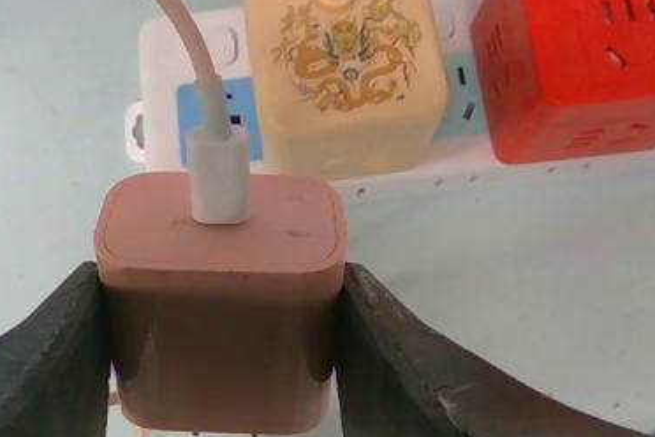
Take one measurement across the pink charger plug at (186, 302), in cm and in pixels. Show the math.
Physical size ≈ 3.8 cm
Edges: (105, 301), (335, 305)
Size in pixels = √((335 − 105)² + (305 − 301)²) = 230 px
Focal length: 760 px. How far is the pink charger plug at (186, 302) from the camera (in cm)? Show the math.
Depth = focal length × physical size / size in pixels = 760 × 3.8 / 230 = 12.6 cm
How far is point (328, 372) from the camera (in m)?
0.136
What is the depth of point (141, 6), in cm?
33.7
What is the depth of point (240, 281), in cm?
12.1
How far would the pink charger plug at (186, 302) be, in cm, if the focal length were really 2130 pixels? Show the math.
Depth = focal length × physical size / size in pixels = 2130 × 3.8 / 230 = 35.2 cm
